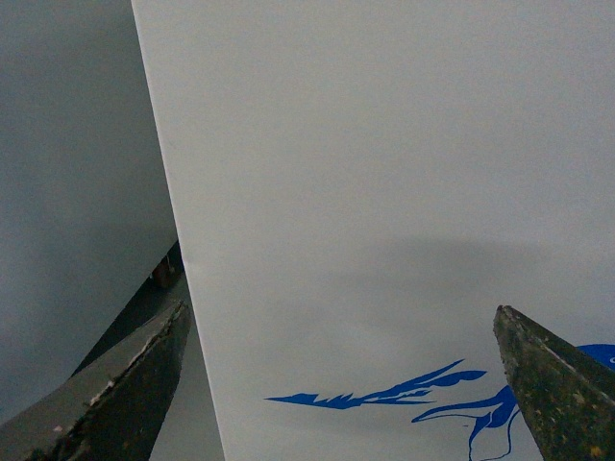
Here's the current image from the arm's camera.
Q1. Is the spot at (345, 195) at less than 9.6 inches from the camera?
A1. Yes.

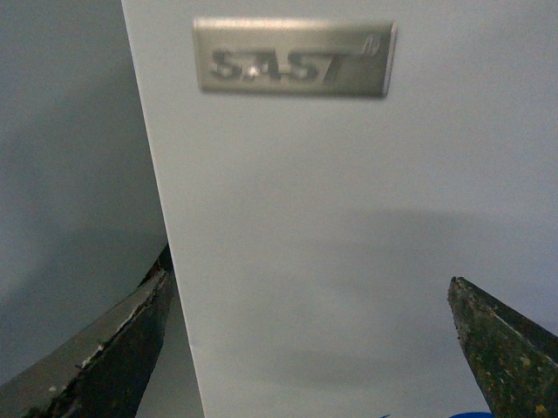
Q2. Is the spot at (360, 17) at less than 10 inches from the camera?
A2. Yes.

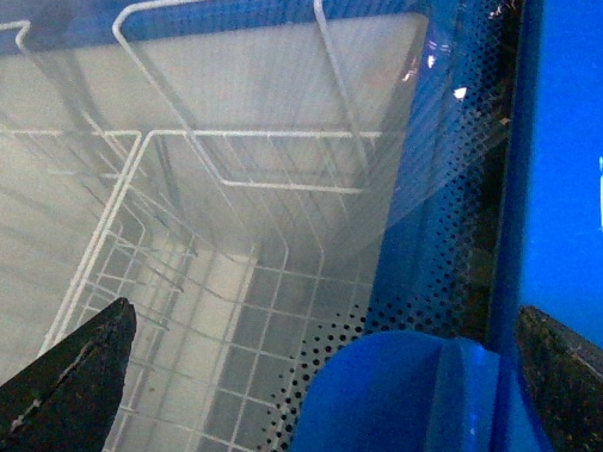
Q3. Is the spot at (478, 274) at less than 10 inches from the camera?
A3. Yes.

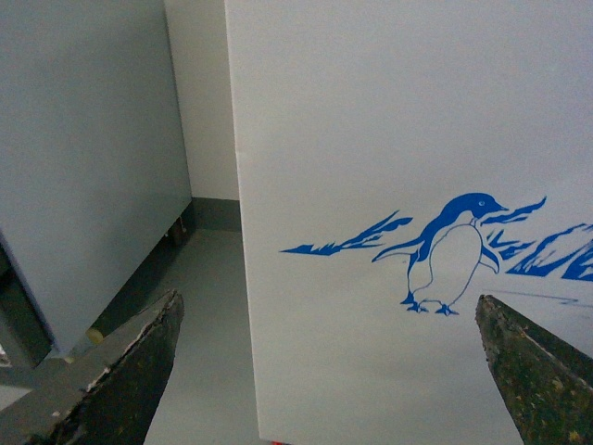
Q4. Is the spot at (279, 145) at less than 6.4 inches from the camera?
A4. No.

